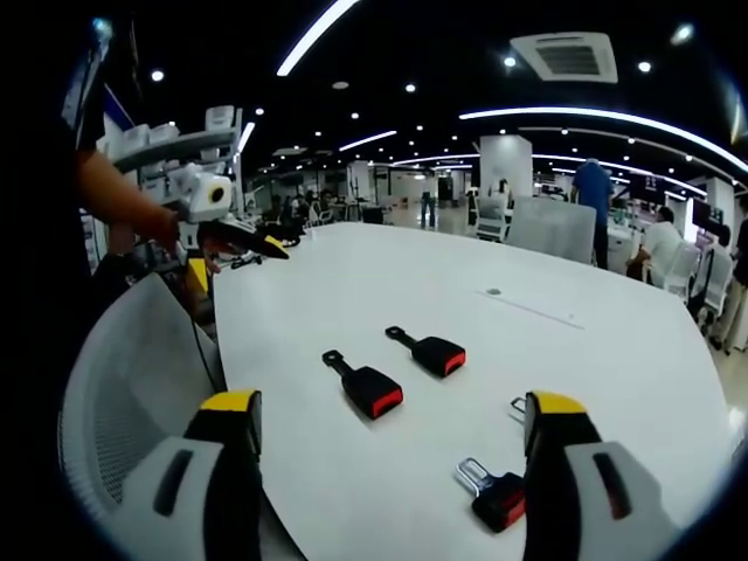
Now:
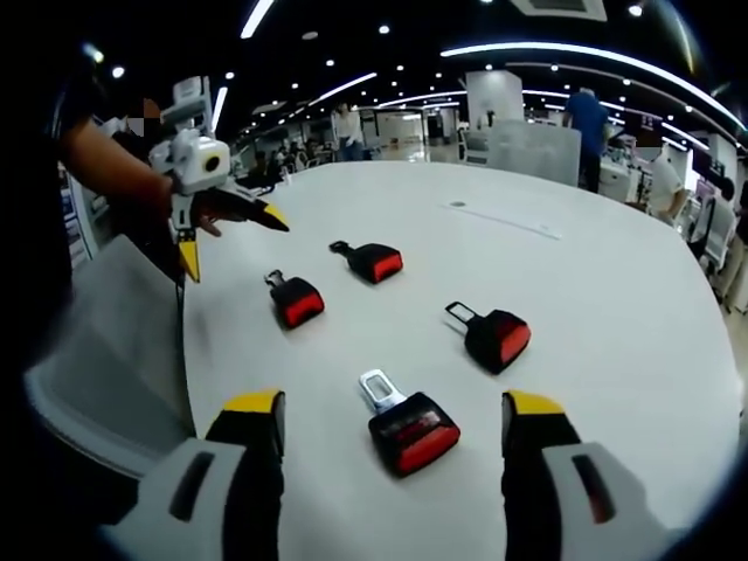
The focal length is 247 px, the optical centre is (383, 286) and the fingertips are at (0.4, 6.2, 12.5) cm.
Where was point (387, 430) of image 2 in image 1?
[494, 503]
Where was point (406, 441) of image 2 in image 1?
[508, 508]
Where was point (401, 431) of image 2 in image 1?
[503, 502]
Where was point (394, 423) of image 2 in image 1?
[497, 497]
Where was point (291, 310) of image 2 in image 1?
[375, 403]
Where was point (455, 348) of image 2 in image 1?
[520, 435]
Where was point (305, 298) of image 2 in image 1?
[388, 393]
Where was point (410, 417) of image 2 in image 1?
[506, 491]
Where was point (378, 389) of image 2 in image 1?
[472, 473]
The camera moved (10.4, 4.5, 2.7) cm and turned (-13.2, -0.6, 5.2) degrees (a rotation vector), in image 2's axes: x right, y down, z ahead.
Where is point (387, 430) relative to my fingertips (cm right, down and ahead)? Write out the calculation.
Same point in image 1: (494, 503)
Lens distortion: too large to triangulate
Estimated depth ≈ 13.5 cm
Right of the camera ≈ 0.2 cm
Down from the camera ≈ 9.0 cm
From the fingertips = (right, down, depth) - fingertips = (0.2, 9.0, 13.5) - (0.4, 6.2, 12.5) = (-0.2, 2.8, 1.0) cm
Between the fingers? no
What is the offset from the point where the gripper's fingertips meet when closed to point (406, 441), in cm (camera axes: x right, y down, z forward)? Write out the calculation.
Same point in image 1: (508, 508)
Lens distortion: too large to triangulate
Estimated depth ≈ 12.7 cm
Right of the camera ≈ 1.4 cm
Down from the camera ≈ 9.3 cm
From the fingertips = (right, down, depth) - fingertips = (1.4, 9.3, 12.7) - (0.4, 6.2, 12.5) = (1.0, 3.1, 0.2) cm
Between the fingers? no
